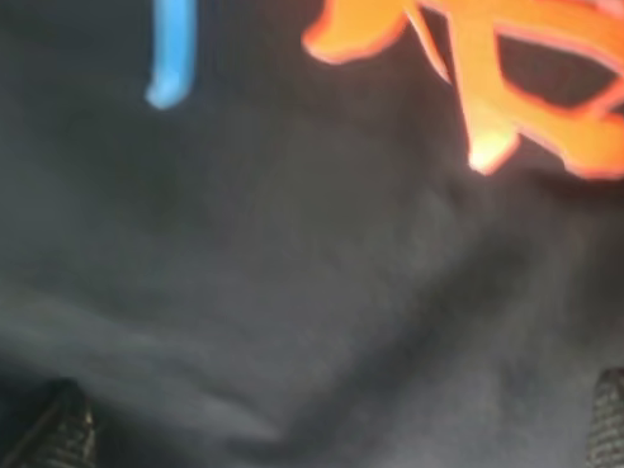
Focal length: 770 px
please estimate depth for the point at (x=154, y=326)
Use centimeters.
Close to 15.3 centimeters.
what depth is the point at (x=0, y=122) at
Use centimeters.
Somewhere near 14.1 centimeters.
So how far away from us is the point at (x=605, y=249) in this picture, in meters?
0.129 meters, roughly.
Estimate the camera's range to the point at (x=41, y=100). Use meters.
Its depth is about 0.138 meters.
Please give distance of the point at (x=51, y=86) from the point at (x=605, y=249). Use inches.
~3.9 inches
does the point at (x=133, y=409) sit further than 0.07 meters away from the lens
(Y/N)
Y
